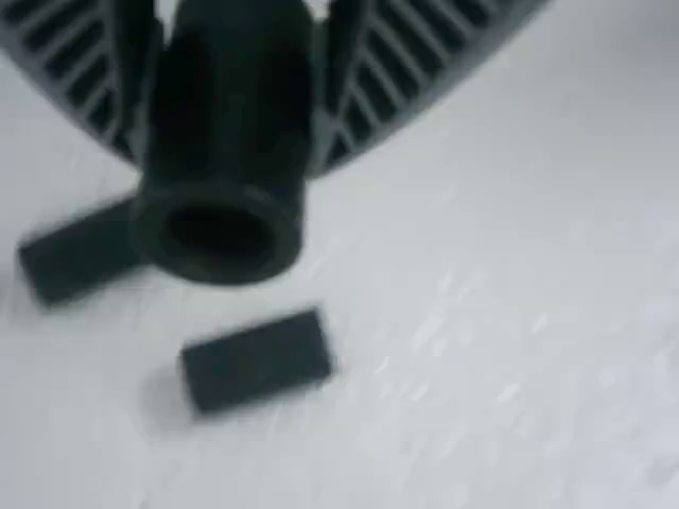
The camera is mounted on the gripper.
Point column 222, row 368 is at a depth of 22.5cm.
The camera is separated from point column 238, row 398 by 22.7cm.
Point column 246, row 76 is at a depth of 7.8cm.
